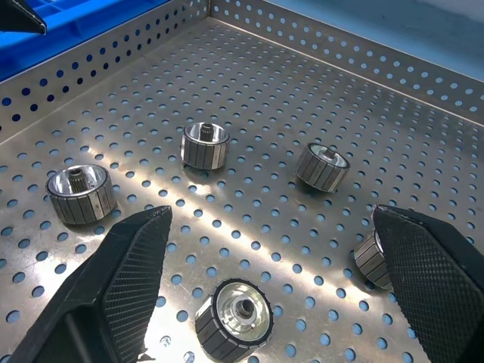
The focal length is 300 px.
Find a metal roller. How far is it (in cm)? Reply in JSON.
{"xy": [79, 189], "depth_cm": 20.0}
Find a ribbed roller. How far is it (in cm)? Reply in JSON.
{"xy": [321, 166], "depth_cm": 24.3}
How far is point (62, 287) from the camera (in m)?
0.061
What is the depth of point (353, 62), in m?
0.413
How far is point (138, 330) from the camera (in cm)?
7.4
